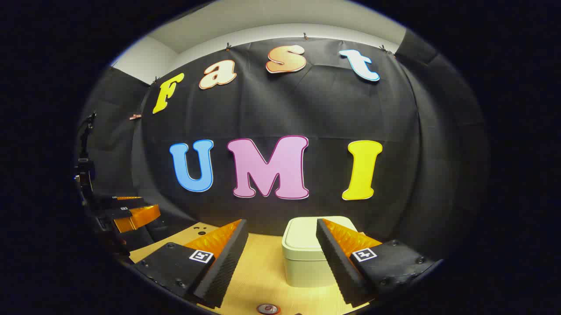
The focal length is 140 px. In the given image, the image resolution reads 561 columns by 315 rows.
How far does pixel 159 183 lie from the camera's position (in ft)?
2.22

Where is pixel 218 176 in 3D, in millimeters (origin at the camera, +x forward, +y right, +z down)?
(634, -297, 74)

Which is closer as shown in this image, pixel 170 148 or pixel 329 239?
pixel 329 239

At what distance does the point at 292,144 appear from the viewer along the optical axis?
1.814ft

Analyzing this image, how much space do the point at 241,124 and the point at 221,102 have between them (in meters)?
0.18

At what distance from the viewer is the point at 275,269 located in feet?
1.32

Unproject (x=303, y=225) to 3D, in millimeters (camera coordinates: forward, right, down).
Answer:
(384, 68, 213)

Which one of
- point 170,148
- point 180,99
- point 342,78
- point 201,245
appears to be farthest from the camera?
point 170,148

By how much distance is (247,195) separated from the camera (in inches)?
25.01

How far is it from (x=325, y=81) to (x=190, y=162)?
0.77 metres

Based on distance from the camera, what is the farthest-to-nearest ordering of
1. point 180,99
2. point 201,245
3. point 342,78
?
point 180,99
point 342,78
point 201,245

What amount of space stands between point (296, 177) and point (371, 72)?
69.4 cm

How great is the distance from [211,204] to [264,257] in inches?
16.72

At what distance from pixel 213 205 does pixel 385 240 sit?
3.456 ft

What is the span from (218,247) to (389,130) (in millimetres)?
698

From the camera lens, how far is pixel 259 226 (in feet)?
2.24

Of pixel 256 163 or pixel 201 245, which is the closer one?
pixel 201 245

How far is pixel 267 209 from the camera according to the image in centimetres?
63.8

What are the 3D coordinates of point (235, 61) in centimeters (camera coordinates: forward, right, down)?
(53.4, -23.9, -61.0)

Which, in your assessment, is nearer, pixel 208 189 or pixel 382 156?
pixel 382 156

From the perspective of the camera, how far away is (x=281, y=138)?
55.7 cm

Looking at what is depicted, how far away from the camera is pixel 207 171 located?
0.62 metres

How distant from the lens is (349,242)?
0.277 ft
